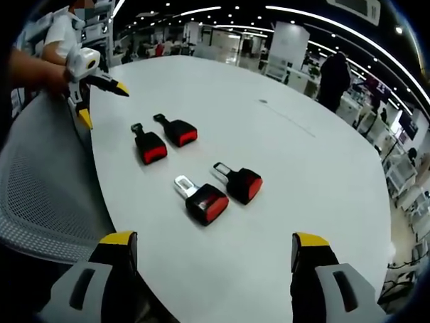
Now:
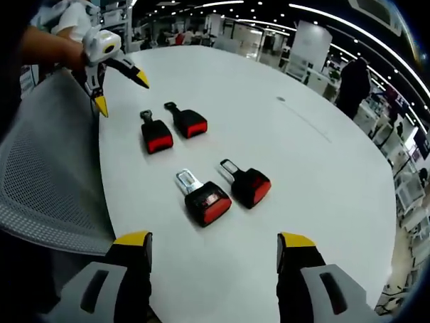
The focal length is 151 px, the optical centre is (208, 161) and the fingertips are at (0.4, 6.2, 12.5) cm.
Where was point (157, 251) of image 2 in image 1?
[163, 253]
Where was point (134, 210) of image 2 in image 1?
[137, 218]
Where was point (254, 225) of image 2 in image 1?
[251, 220]
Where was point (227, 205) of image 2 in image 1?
[224, 204]
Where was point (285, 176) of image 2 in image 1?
[274, 173]
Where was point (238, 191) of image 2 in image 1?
[233, 190]
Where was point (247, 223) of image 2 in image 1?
[245, 219]
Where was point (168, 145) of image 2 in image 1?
[162, 155]
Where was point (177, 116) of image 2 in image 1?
[167, 127]
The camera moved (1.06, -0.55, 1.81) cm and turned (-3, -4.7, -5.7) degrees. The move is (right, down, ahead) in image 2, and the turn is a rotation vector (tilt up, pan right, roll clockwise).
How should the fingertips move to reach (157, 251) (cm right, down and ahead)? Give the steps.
In image 1: (163, 253)
Lens distortion: large, but it has little effect on this depth
Without the rotation = (163, 253) rotated by (3, 4.7, 5.7) degrees = (169, 237)
Disparity in y = 237 - 251 = -14 px
Pixels from centre = 237 - 161 = 76 px
Depth = (focal length * move down - pixels from centre * move ahead) / disparity = (151 * (-0.55) - 76 * 1.81) / (-14) = (-83.05 - 137.56) / (-14) = -220.61 / (-14) = 15.8 cm
Right of the camera: about -6.4 cm
Down from the camera: about 11.4 cm
Offset = (right, down, depth) - fingertips = (-6.4, 11.4, 15.8) - (0.4, 6.2, 12.5) = (-6.8, 5.2, 3.3) cm
Is that point where the fingertips would close? no
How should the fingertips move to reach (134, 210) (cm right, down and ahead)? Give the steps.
In image 1: (137, 218)
Lens distortion: too large to triangulate
Depth: about 19.4 cm
Right of the camera: about -10.8 cm
Down from the camera: about 7.3 cm
Offset = (right, down, depth) - fingertips = (-10.8, 7.3, 19.4) - (0.4, 6.2, 12.5) = (-11.2, 1.1, 6.9) cm
Is that point where the fingertips would close? no
